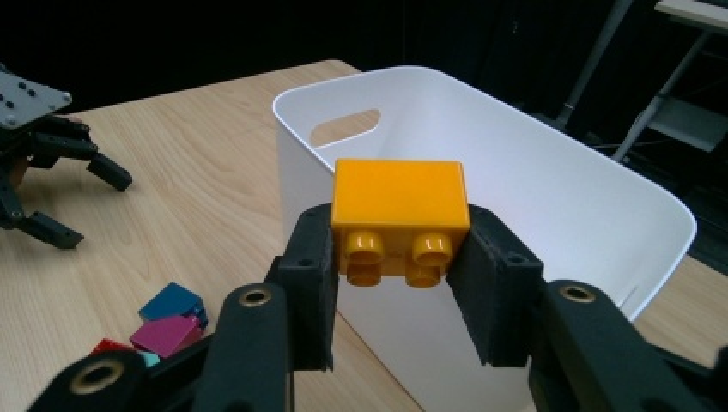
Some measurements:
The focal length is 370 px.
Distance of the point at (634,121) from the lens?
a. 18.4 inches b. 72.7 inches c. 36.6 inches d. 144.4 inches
b.
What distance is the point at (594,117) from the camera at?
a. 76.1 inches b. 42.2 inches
a.
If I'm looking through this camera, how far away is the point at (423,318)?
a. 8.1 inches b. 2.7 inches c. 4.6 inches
a.
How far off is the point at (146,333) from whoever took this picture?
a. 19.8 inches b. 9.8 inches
b.
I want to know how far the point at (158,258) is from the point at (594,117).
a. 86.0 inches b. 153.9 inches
a.
